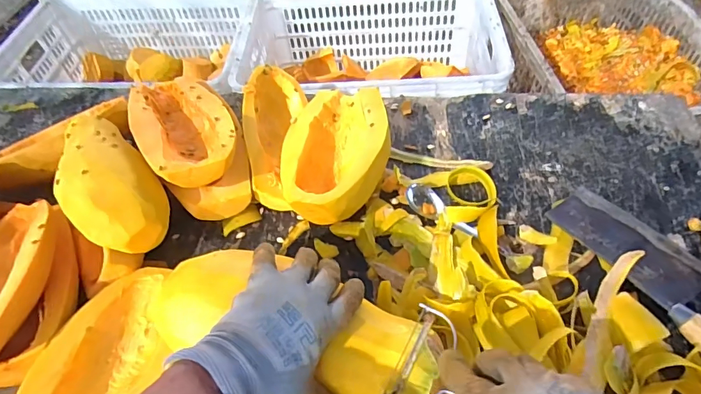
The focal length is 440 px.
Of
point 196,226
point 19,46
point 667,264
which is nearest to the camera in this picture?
point 667,264

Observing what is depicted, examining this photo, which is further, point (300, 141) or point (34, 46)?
point (34, 46)

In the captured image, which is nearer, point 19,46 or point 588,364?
point 588,364

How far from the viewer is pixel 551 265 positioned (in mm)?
517

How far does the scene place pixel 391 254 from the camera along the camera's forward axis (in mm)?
551

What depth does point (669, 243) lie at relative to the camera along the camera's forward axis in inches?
20.45

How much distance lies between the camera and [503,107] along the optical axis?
0.685 meters

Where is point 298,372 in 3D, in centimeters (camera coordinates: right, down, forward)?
(-4.1, 13.7, 34.6)

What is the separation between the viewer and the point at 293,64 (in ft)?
3.661

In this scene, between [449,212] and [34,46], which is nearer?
[449,212]

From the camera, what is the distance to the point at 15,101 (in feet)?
2.636

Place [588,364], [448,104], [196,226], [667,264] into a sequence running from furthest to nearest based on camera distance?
[448,104]
[196,226]
[667,264]
[588,364]

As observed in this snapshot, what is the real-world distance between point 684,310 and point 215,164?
534mm

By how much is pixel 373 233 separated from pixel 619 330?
28.3cm

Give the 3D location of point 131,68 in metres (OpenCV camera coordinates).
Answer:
(-0.551, -0.323, 1.114)

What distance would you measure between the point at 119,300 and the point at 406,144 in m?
0.426

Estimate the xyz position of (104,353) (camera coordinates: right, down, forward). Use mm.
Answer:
(-261, 166, 470)

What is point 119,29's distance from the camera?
1.110m

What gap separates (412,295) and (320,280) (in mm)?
154

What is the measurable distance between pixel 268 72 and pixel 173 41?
59.7 cm

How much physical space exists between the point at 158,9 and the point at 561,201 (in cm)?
99.7

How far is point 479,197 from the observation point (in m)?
0.590

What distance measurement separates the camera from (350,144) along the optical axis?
0.623 metres
